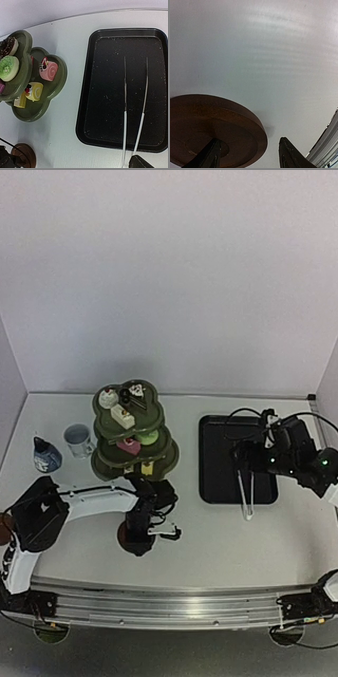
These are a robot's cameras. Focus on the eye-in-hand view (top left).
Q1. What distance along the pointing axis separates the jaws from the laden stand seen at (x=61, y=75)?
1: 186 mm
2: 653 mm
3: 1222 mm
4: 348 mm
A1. 4

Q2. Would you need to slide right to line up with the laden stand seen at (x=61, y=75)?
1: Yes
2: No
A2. 2

